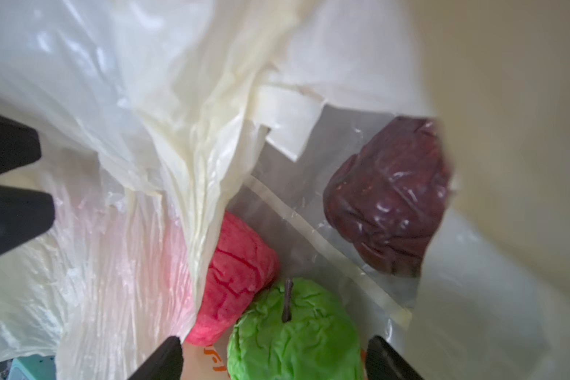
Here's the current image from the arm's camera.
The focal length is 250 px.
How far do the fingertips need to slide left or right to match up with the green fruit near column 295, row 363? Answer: Right: 0.5 centimetres
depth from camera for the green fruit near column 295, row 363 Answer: 9.5 centimetres
